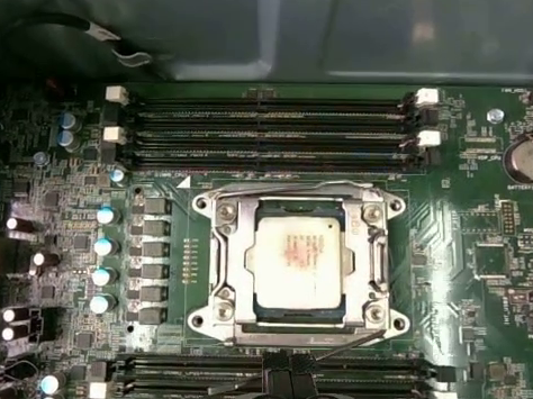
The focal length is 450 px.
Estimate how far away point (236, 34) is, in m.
0.19
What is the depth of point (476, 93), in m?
0.23
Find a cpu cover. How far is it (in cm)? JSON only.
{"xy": [229, 261], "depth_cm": 20.8}
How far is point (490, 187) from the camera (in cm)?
21.7
